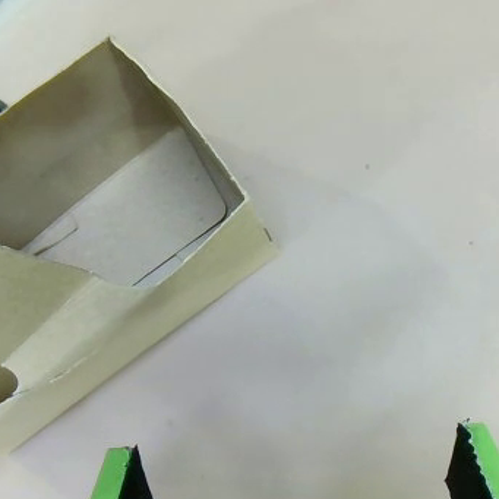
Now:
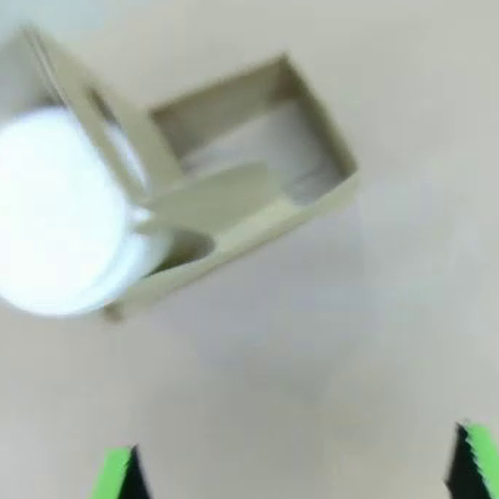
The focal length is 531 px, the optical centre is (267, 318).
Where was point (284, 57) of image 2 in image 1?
[110, 42]
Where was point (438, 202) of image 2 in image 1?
[415, 238]
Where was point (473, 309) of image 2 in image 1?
[495, 394]
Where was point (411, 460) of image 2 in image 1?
out of view
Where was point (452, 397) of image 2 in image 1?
out of view
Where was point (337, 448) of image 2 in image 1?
out of view
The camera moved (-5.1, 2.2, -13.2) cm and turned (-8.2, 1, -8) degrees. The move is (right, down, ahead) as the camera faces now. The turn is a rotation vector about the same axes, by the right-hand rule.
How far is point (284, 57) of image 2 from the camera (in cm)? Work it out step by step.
In image 1: (110, 42)
Lens distortion: too large to triangulate
Depth ≈ 28.5 cm
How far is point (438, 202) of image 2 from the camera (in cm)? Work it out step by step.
In image 1: (415, 238)
Lens distortion: too large to triangulate
Depth ≈ 36.0 cm
